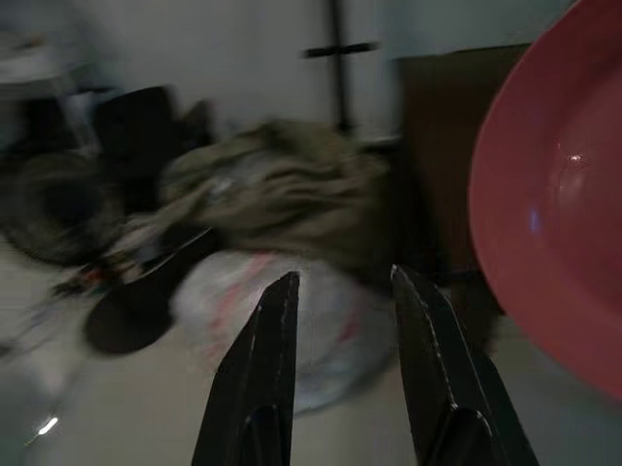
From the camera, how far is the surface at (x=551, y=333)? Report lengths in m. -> 0.235
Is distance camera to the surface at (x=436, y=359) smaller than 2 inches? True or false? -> False.
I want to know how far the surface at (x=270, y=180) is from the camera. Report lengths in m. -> 1.041
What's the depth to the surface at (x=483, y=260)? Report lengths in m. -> 0.257
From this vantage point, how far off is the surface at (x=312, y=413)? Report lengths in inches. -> 38.1
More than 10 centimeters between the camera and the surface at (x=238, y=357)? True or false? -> False.
